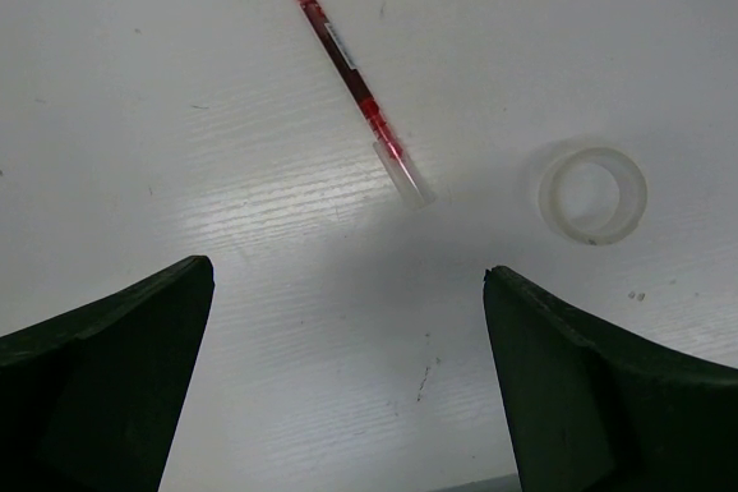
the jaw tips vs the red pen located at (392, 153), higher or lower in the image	lower
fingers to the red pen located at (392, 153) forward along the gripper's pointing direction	12.2 centimetres
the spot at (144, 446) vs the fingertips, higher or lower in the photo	lower
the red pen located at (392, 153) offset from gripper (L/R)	2.0 centimetres right
